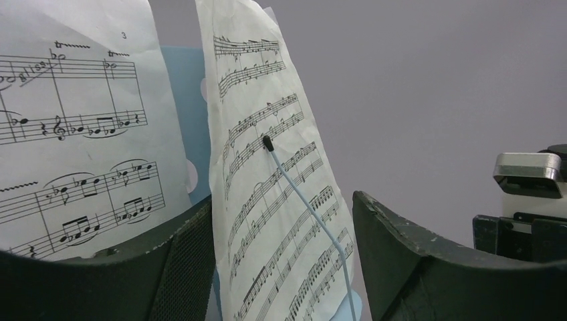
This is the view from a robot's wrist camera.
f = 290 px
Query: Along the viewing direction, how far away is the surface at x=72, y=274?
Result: 4.6 cm or so.
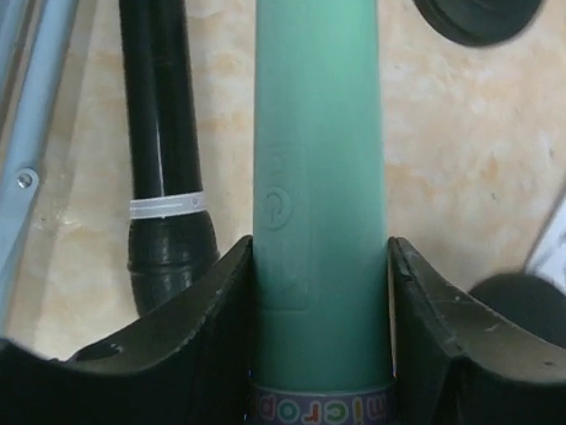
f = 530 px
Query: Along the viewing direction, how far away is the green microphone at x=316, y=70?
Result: 11.7 cm or so.
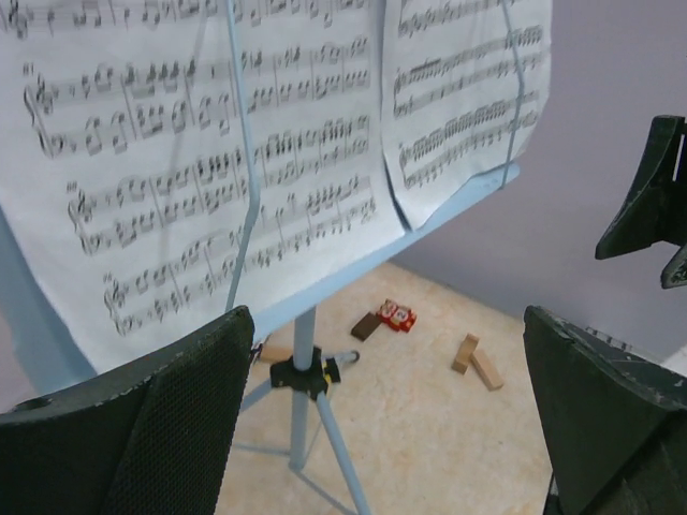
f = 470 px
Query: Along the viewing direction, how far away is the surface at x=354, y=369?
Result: 79.6 cm or so.
